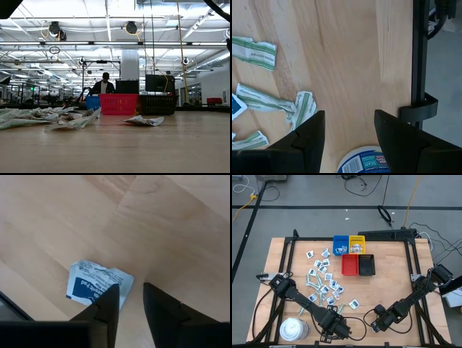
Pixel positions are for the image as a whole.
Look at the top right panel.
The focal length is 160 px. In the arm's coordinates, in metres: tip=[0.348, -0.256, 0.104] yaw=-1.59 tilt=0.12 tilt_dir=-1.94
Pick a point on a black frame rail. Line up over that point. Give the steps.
Black frame rail: at (418, 57)
Going straight down, the gripper lands at: (333, 73)
Offset right in the picture ~ 0.111 m
Offset up in the picture ~ 0.018 m
Picture right, in the arm's axes = (cos(yaw), sin(yaw)) = (cos(-1.59), sin(-1.59)) = (-0.019, -1.000)
Picture up, in the arm's axes = (-sin(yaw), cos(yaw)) = (1.000, -0.019)
Move = offset right * picture right + offset up * picture up = 0.111 * (-0.019, -1.000) + 0.018 * (1.000, -0.019) = (0.016, -0.111) m
New position = tip + move = (0.348, -0.256) + (0.016, -0.111) = (0.364, -0.367) m
Length of the move = sqrt(0.016**2 + (-0.111)**2) = 0.112 m
Already lined up (within 0.02 m)? 0.112 >= 0.02, so no
